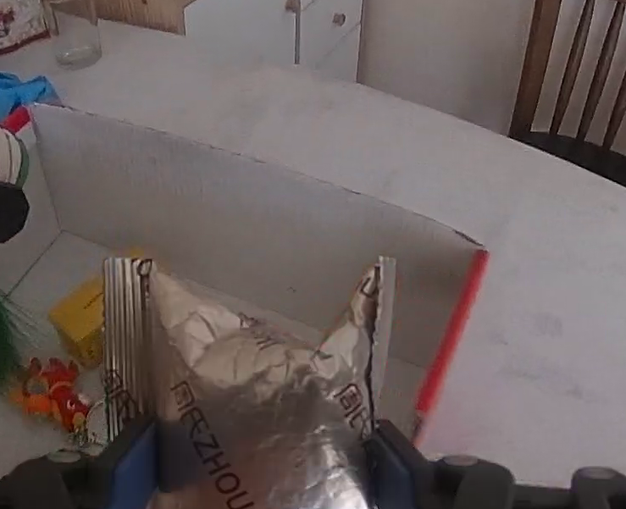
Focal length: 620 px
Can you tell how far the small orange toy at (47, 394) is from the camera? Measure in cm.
32.5 cm.

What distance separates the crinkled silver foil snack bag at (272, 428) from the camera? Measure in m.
0.127 m.

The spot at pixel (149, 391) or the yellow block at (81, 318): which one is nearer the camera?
The spot at pixel (149, 391).

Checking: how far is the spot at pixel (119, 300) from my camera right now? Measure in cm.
14.0 cm.

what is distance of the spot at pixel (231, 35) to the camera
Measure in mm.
759 mm.

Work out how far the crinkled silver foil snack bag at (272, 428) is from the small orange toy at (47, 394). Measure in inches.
9.7 in.

